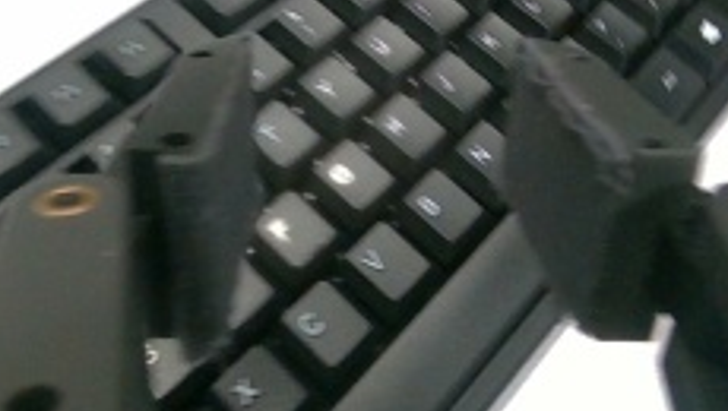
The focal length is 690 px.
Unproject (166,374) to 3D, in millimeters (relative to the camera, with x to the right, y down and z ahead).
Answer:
(-38, 32, 133)

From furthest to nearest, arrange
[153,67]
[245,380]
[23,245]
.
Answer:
[153,67] > [245,380] > [23,245]

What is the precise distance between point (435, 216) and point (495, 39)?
0.054 metres

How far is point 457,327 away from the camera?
0.145m

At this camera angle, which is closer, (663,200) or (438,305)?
(663,200)

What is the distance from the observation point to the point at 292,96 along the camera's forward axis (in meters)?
0.164

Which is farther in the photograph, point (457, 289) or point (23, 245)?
point (457, 289)

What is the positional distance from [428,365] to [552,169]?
61 millimetres

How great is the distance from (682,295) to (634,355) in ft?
0.309

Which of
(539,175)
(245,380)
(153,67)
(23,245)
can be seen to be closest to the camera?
(23,245)

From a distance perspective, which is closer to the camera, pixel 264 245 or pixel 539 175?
pixel 539 175

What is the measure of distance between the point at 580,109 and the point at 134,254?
58mm

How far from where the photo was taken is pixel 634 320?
0.089 metres

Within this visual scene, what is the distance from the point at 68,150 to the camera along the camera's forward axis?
0.152 m

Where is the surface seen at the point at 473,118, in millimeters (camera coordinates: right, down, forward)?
(27, -22, 169)

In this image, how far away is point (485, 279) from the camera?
150 millimetres

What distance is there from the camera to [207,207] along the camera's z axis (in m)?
0.081

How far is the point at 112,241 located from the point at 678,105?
0.154m

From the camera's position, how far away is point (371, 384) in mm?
138

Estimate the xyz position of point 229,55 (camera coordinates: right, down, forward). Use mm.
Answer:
(-20, -22, 100)

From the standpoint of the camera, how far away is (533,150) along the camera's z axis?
10.0 cm

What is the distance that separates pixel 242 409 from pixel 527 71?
0.080 m

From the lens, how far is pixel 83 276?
0.218 ft
